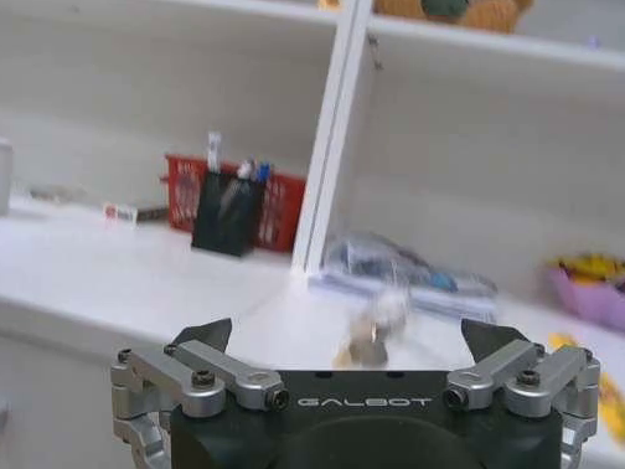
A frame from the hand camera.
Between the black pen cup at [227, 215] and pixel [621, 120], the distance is 65.7 cm.
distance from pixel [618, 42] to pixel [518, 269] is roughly 41.2 cm
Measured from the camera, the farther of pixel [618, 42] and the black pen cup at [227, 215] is pixel [618, 42].
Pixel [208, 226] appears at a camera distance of 66.6 cm.
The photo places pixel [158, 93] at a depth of 92.8 cm.
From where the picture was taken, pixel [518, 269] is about 83.1 cm away.
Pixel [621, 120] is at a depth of 77.7 cm.
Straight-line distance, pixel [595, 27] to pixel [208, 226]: 70.7 cm.
